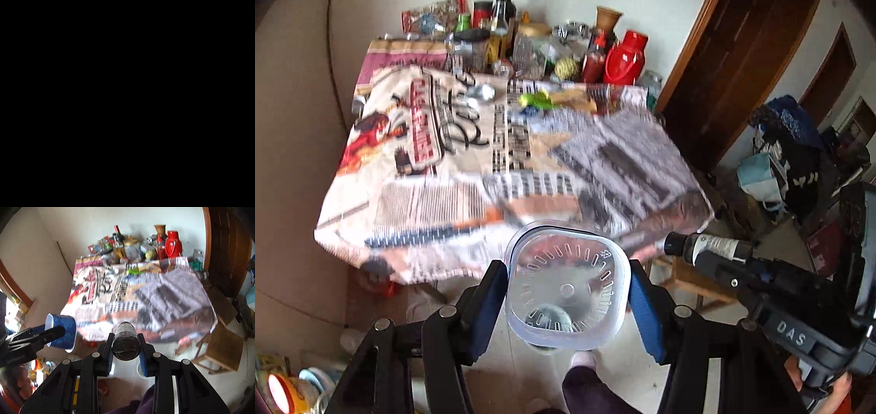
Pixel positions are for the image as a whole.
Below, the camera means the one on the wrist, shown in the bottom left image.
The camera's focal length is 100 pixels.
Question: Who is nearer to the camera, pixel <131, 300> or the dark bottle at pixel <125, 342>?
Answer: The dark bottle at pixel <125, 342> is closer.

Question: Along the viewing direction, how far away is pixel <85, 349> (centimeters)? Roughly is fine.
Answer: 105 cm or so.

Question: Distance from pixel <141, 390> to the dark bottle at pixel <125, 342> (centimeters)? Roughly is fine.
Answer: Around 96 cm, point to point.

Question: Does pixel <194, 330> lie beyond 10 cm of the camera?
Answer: yes

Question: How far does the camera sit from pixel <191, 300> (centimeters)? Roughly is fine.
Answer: Somewhere near 31 cm.

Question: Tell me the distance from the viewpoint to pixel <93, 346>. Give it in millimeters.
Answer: 1037 mm from the camera.

